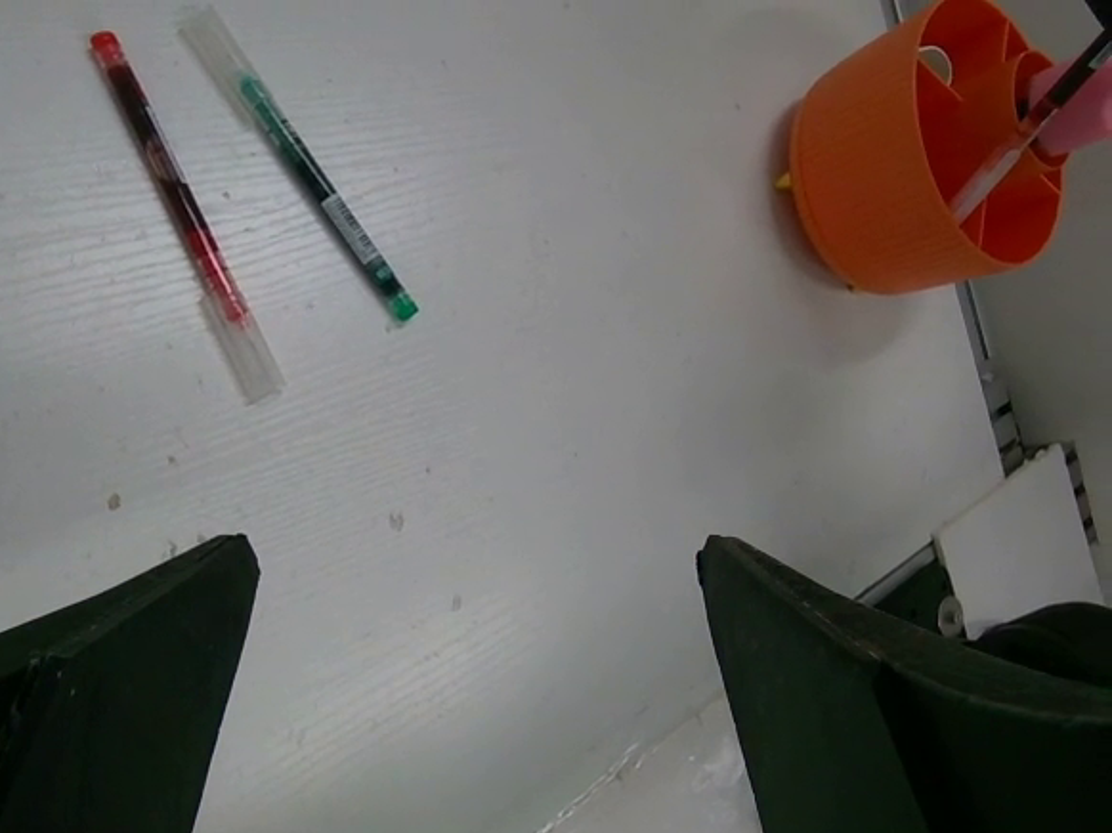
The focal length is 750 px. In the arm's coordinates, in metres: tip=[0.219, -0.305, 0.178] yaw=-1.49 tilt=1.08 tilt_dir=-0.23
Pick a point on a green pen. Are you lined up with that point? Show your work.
Green pen: at (205, 33)
Going straight down, the gripper lands at: (283, 551)
Gap right in the picture ≈ -0.038 m
Gap up in the picture ≈ 0.203 m
Picture right, in the arm's axes = (cos(yaw), sin(yaw)) = (cos(-1.49), sin(-1.49)) = (0.081, -0.997)
Picture up, in the arm's axes = (-sin(yaw), cos(yaw)) = (0.997, 0.081)
Move = gap right × picture right + gap up × picture up = -0.038 × (0.081, -0.997) + 0.203 × (0.997, 0.081) = (0.199, 0.054) m
Goal = tip + move = (0.219, -0.305) + (0.199, 0.054) = (0.418, -0.251) m
Length of the move = √(0.199² + 0.054²) = 0.206 m
Lined up (within 0.02 m)? 0.206 ≥ 0.02, so no
